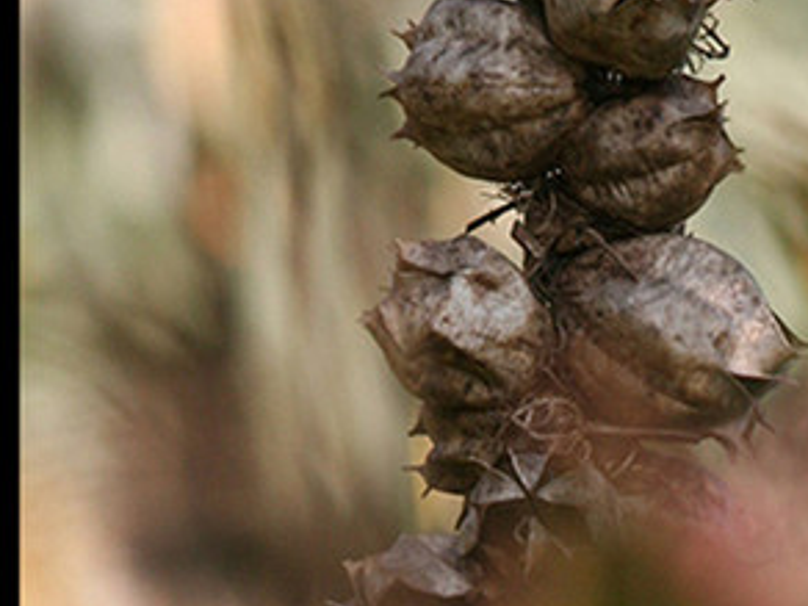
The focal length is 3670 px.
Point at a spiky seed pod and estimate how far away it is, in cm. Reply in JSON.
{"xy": [671, 333], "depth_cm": 20.7}
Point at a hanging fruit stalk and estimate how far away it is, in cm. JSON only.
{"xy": [576, 184], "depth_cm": 21.2}
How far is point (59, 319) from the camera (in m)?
0.254
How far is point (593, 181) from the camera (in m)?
0.211
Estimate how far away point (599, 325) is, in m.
0.209
